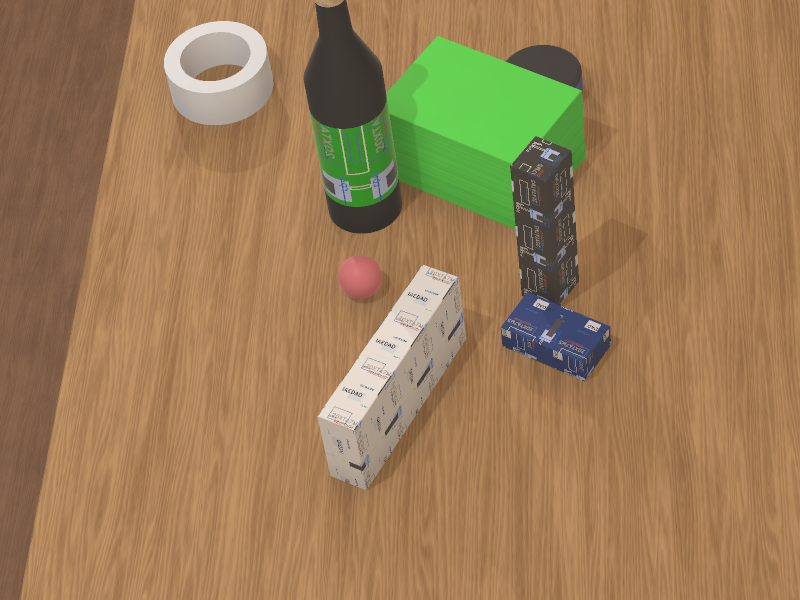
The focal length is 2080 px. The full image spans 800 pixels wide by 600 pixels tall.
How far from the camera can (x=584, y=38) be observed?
2.253 metres

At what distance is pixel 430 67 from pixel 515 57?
128 millimetres

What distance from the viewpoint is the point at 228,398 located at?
198.3 cm

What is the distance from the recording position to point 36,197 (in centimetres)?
347.3

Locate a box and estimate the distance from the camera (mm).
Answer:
(392, 377), 1866 mm

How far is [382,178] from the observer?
2054 millimetres

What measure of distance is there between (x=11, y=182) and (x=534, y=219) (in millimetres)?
1763

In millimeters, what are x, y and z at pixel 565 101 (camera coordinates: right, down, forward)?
(163, -196, 2055)

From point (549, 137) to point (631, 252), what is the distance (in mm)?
139

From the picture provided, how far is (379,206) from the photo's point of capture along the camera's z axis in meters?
2.078

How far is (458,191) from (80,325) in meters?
0.400

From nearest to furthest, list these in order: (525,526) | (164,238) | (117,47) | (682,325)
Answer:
(525,526) < (682,325) < (164,238) < (117,47)

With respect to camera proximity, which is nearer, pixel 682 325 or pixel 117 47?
pixel 682 325

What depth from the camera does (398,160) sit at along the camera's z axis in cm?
211.8

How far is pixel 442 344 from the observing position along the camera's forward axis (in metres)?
1.949

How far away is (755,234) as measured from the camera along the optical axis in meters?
2.048

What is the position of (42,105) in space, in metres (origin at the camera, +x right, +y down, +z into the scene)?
(-0.620, -0.338, 3.616)

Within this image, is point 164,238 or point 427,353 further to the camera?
point 164,238
